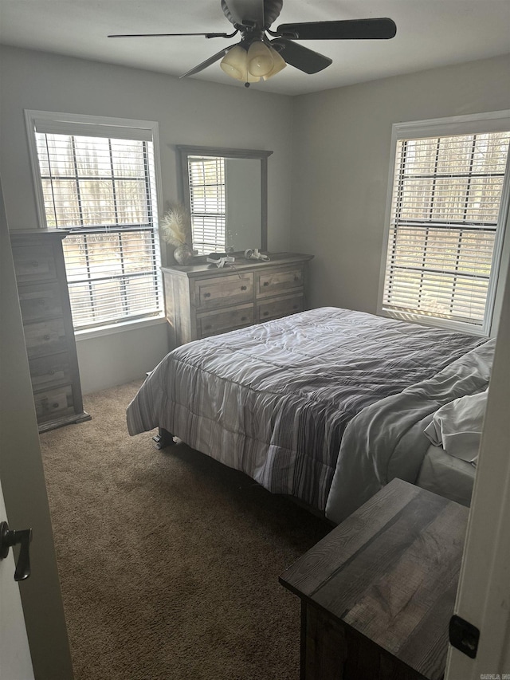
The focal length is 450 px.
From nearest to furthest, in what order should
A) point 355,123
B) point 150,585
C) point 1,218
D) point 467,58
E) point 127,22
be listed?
point 1,218 → point 150,585 → point 127,22 → point 467,58 → point 355,123

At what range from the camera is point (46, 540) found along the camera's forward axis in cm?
126

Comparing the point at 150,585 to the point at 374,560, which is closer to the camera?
the point at 374,560

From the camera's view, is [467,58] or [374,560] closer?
[374,560]

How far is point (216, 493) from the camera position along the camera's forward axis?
8.29ft

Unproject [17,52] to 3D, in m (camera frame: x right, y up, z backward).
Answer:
(-1.62, 1.96, -3.07)

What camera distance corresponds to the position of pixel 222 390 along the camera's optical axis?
95.1 inches

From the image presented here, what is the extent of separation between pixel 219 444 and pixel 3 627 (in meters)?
1.60

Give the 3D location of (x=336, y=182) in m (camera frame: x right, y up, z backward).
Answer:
(0.84, 1.62, -4.61)

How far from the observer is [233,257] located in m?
4.58

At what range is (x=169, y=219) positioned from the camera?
404 cm

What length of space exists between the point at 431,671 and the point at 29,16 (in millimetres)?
3387

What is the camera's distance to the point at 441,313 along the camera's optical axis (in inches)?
163

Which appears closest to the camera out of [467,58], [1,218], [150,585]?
[1,218]

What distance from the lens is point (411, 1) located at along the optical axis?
2.40m

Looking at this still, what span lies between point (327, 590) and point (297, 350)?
176 centimetres

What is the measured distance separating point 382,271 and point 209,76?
2.37 m

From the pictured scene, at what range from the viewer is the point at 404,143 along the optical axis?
405 cm

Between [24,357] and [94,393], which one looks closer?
[24,357]

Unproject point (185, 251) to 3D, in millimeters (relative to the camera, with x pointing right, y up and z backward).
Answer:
(-639, 811, -4121)

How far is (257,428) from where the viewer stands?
223cm

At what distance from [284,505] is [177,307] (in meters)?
2.25

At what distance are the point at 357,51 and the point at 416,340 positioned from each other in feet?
6.94
